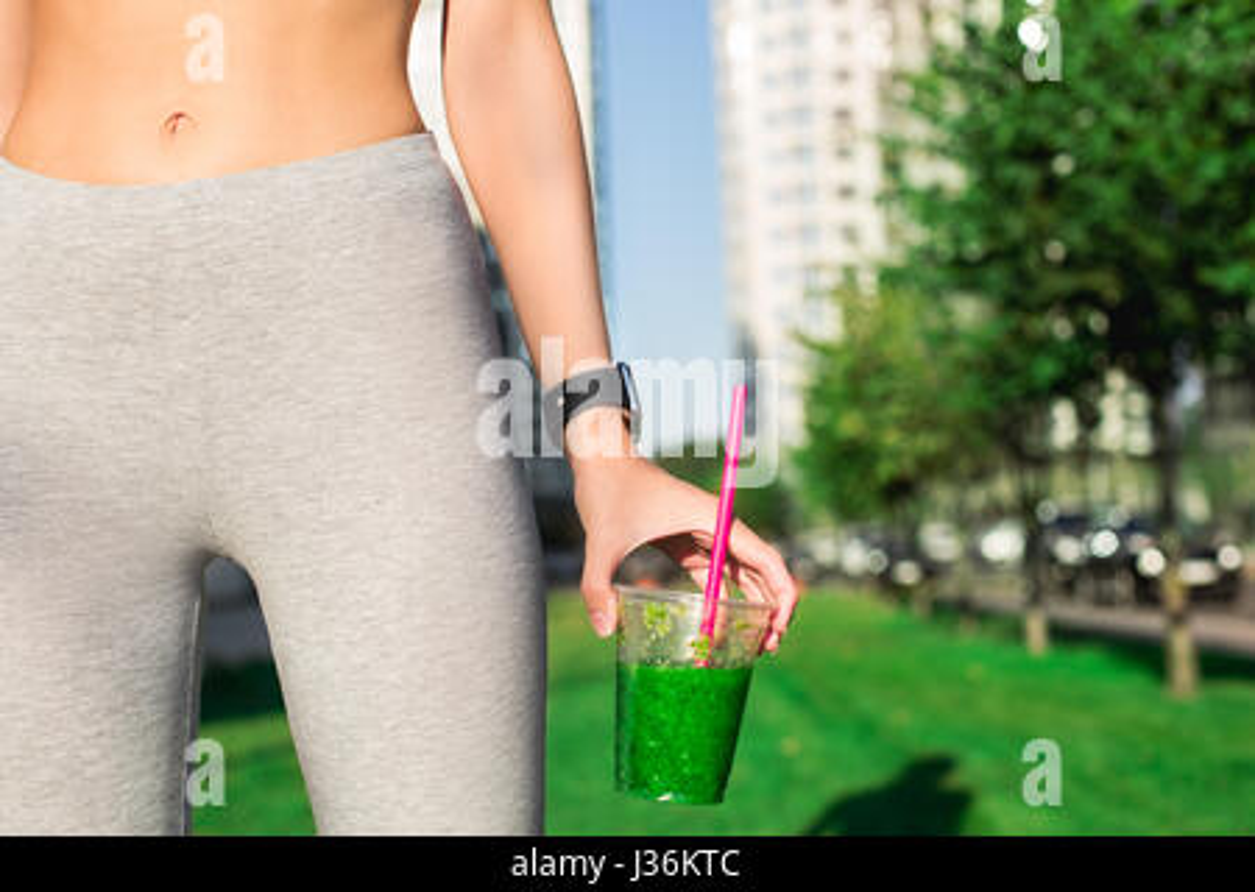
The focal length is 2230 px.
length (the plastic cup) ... 11.5 cm
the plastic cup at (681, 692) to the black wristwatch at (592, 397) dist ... 16.8 cm
